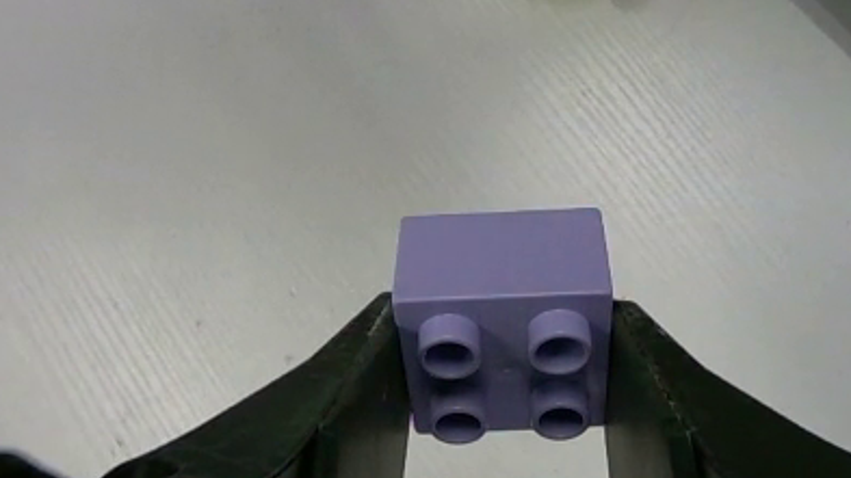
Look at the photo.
To fit around the lilac brick located at 505,275, the fingers should spread 3cm.
Relative to the camera, the lilac brick located at 505,275 sits at a depth of 13cm.
